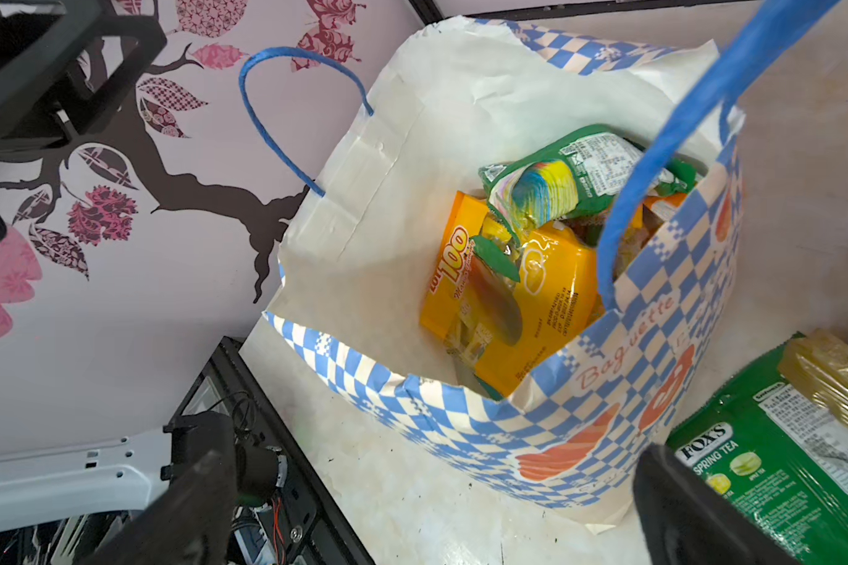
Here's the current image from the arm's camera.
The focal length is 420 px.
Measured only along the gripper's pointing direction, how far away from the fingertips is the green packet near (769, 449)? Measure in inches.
5.1

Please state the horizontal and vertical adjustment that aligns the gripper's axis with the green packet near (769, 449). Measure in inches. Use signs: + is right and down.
8.7, 6.1

